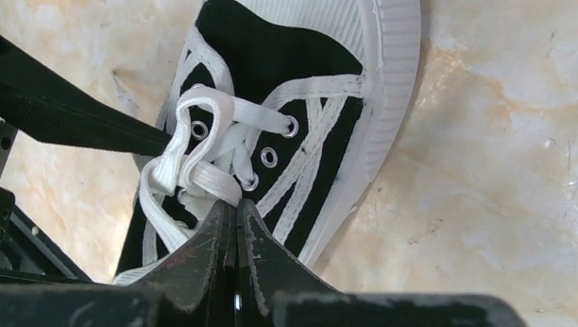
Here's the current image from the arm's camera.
distance pixel (494, 55) and pixel (528, 66)
In mm, please. Answer in JSON.
=> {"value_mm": 12}
Taking depth into account, what's the distance between pixel (216, 115) and pixel (433, 280) in mm? Answer in JSON.
=> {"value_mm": 120}
Roughly how far is pixel (450, 242) from pixel (361, 157) in the actual scene in mm? Answer in JSON.
=> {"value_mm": 59}
